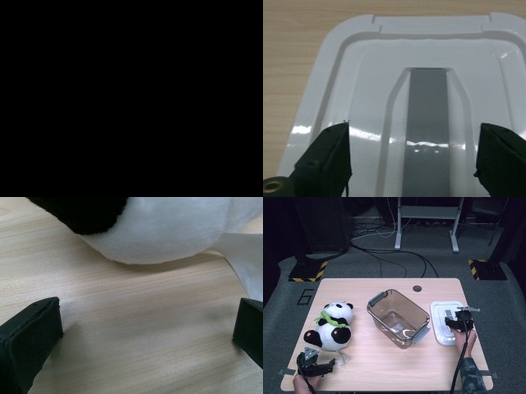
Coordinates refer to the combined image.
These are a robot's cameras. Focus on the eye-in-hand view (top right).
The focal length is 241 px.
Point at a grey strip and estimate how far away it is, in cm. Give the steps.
Pixel: (426, 157)
Endpoints: (404, 162), (449, 162)
Span in pixels = 449 - 404 = 45 px
Real span ~ 2.6 cm
Distance = focal length * real span / span in pixels = 241 * 2.6 / 45 = 13.9 cm
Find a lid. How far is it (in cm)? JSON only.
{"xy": [513, 75], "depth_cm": 16.8}
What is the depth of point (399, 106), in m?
0.163
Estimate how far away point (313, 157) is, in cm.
7.4
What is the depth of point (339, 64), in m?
0.186
